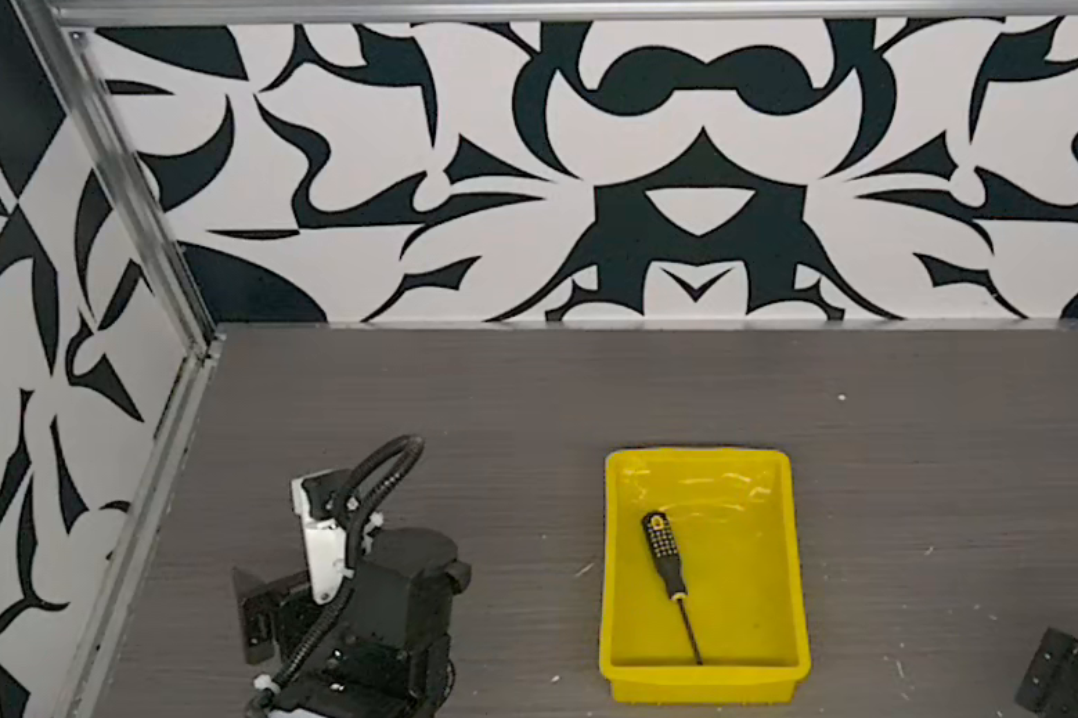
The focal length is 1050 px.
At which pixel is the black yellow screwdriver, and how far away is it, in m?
(660, 533), 1.018 m
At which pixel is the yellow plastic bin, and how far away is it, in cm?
(732, 513), 107.0 cm
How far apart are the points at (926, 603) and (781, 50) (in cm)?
55.2
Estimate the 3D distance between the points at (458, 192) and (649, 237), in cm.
21.6
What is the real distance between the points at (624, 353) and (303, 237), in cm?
38.8
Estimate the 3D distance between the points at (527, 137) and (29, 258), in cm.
48.4
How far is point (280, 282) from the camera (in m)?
1.230
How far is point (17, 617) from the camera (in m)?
0.941
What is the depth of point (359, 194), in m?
1.144
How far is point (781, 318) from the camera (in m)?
1.273
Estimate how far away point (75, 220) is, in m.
1.045
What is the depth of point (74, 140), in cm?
104.2
